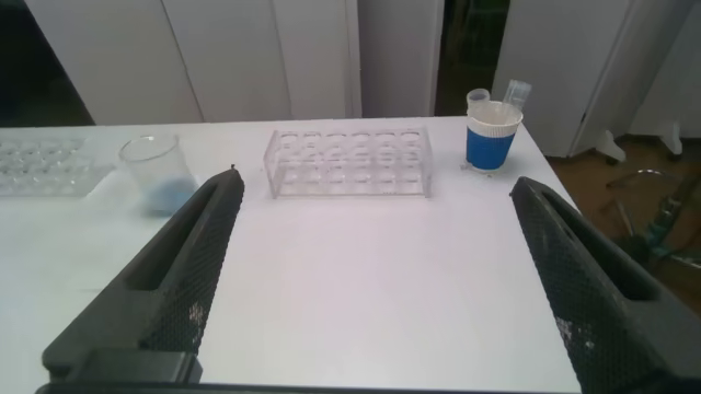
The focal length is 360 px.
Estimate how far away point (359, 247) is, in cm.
45.7
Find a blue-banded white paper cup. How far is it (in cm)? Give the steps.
Position in the image: (495, 120)
Endpoints: (474, 168), (501, 103)
Size in the image = √((501 − 474)² + (168 − 103)²) = 70 px
Real size ≈ 10.2 cm
Depth = focal length × real size / size in the image = 360 × 10.2 / 70 = 52.5 cm
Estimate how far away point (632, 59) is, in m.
1.418
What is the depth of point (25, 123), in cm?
268.5
